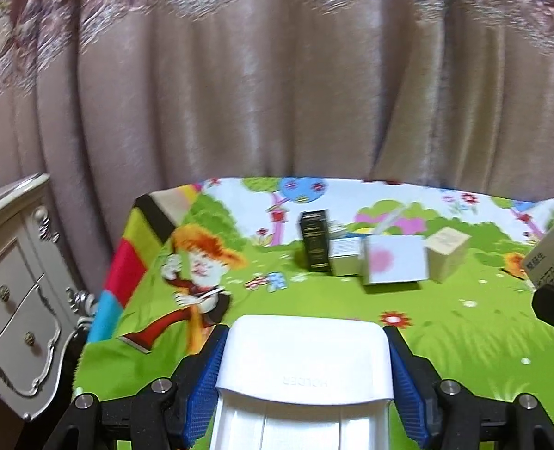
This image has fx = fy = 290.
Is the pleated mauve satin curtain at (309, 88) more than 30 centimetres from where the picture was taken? Yes
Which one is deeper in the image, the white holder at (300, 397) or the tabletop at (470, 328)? tabletop
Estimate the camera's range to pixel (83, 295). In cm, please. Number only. 55.7
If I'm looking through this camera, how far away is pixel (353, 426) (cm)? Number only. 7.6
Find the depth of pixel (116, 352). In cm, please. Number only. 22.6
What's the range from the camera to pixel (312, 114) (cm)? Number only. 53.5
